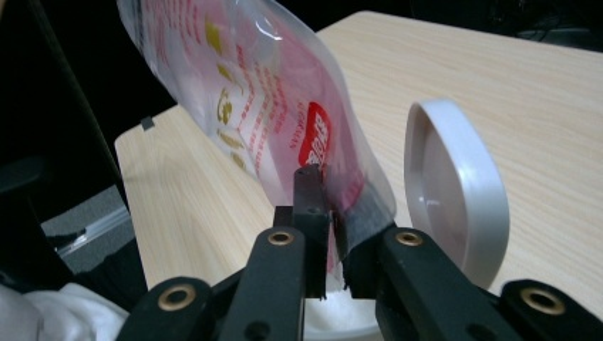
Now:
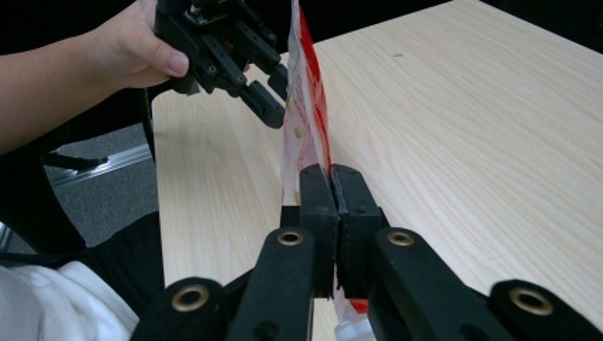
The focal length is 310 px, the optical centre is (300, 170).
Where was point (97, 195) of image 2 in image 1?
[80, 266]
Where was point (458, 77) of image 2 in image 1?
[359, 68]
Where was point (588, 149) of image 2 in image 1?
[453, 93]
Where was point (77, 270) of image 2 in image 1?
[74, 289]
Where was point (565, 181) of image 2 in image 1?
hidden
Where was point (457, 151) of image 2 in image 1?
[363, 117]
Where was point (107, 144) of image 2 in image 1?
[83, 217]
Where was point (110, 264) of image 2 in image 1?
[101, 282]
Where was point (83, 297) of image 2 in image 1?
[80, 304]
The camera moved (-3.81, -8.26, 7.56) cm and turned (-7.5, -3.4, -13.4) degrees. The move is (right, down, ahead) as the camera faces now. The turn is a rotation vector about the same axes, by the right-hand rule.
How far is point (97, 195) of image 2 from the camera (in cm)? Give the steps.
Match in image 1: (80, 266)
Lens distortion: small
Without the rotation = (80, 266) rotated by (7.5, 3.4, 13.4) degrees = (100, 173)
Disparity in y = 173 - 195 = -22 px
Pixels from centre = 173 - 170 = 3 px
Depth = (focal length * move down - pixels from centre * move ahead) / disparity = (310 * (-8.26) - 3 * 7.56) / (-22) = (-2560.6 - 22.68) / (-22) = -2583.28 / (-22) = 117.4 cm
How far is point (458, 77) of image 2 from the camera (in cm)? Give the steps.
Match in image 1: (359, 68)
Lens distortion: small
Without the rotation = (359, 68) rotated by (7.5, 3.4, 13.4) degrees = (410, 39)
Disparity in x = 410 - 458 = -48 px
Pixels from centre = 410 - 300 = 110 px
Depth = (focal length * move right - pixels from centre * move ahead) / disparity = (310 * (-3.81) - 110 * 7.56) / (-48) = (-1181.1 - 831.6) / (-48) = -2012.7 / (-48) = 41.9 cm
